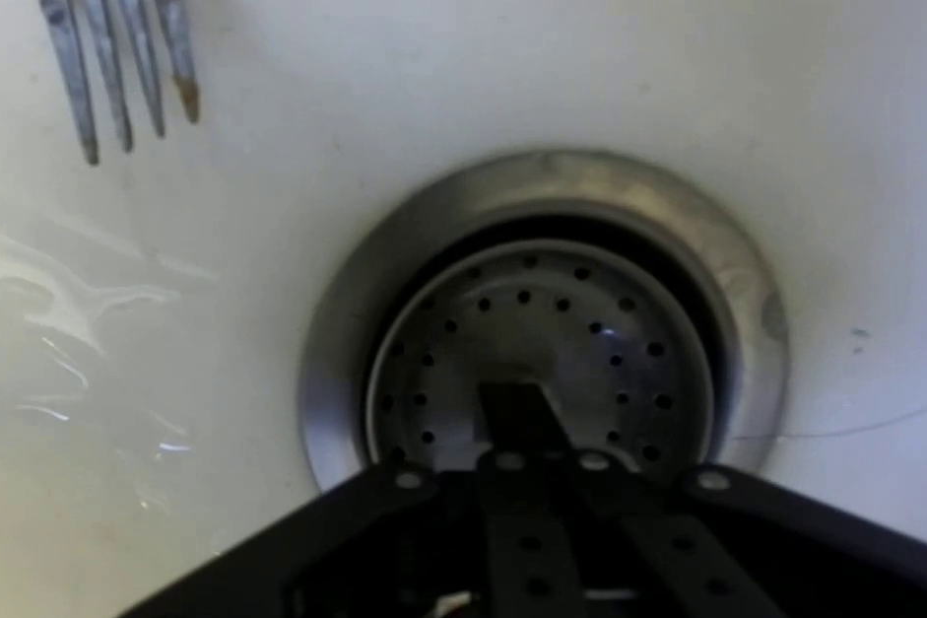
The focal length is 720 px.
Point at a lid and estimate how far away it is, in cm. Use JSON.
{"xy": [566, 355], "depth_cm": 16.5}
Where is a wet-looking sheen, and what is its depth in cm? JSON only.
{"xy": [20, 286], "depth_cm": 15.4}
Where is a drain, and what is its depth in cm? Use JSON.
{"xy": [557, 177], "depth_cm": 15.0}
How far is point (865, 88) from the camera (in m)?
0.144
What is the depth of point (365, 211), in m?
0.152
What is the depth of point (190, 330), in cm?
15.9
